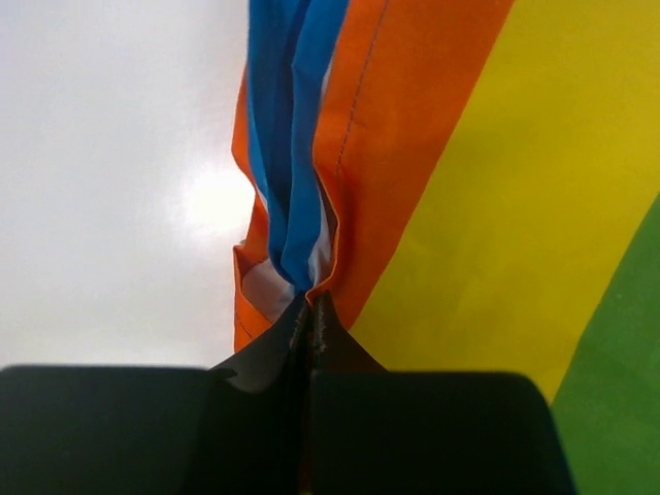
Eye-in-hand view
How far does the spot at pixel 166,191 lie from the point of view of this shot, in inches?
5.8 in

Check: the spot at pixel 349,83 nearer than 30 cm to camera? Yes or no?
yes

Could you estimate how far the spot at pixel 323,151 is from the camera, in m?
0.140 m

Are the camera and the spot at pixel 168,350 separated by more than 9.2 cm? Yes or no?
yes

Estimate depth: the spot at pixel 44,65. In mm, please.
140 mm

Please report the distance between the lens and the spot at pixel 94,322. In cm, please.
16.6 cm

